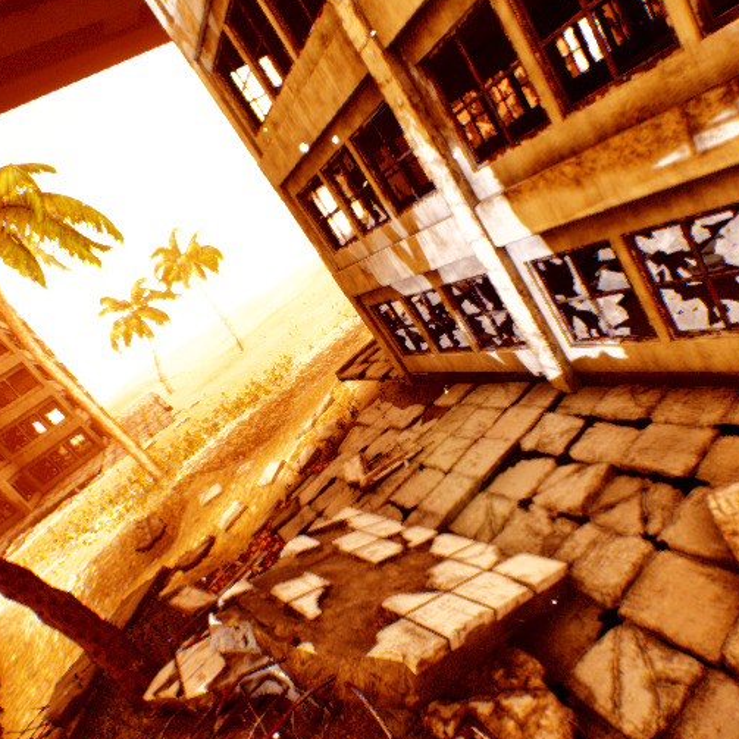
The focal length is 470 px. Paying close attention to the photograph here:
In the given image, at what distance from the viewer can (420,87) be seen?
6.18m

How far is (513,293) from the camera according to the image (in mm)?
7133

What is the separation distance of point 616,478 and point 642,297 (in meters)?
2.22

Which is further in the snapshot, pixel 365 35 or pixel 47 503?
pixel 47 503

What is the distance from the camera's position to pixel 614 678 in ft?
12.6

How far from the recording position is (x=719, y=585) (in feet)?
13.2

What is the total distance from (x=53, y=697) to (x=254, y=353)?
30.1m

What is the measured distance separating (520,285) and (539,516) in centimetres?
331

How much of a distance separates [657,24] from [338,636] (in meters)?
22.2

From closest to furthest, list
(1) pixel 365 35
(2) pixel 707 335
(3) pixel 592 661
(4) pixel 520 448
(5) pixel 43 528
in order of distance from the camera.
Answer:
1. (3) pixel 592 661
2. (2) pixel 707 335
3. (1) pixel 365 35
4. (4) pixel 520 448
5. (5) pixel 43 528

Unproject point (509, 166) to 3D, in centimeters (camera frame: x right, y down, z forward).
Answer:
(178, -260, 600)

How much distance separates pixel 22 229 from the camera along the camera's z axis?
1633 cm

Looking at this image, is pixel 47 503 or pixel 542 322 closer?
pixel 542 322

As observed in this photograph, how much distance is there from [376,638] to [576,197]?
5037 millimetres

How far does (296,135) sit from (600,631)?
28.8 feet

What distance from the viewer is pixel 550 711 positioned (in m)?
3.72

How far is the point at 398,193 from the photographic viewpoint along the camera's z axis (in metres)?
21.0

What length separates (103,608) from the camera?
47.0ft

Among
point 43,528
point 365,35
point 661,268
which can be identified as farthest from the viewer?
point 43,528

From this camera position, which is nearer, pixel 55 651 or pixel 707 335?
pixel 707 335

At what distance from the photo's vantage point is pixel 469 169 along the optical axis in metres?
6.49

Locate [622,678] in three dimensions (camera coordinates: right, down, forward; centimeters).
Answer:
(200, 244, 382)

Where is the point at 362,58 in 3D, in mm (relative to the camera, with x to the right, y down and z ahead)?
(-103, -4250, 6316)
